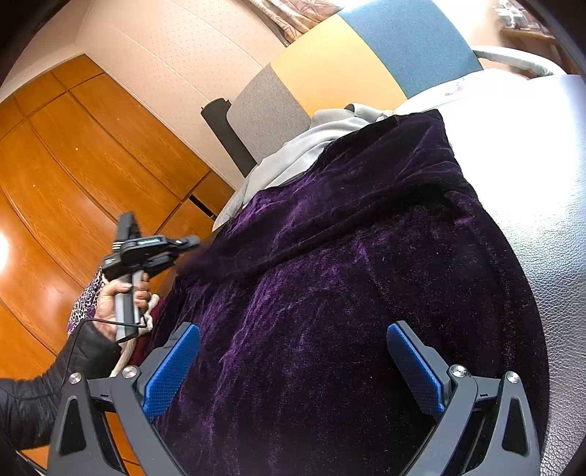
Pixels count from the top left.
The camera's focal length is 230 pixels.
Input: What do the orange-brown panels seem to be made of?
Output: They seem to be made of polished wood.
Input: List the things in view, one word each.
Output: garment, cloth, gripper, hand, sleeve, panels
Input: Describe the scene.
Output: A dark purple velvety garment is spread over a surface, with paler cloth behind it. On the left, a hand holds a gripper device near the far end of the garment. Shiny orange-brown wood panels and a padded panel in grey, yellow and blue are in the background.
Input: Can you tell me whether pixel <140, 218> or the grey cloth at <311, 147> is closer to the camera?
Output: Going with the grey cloth at <311, 147>.
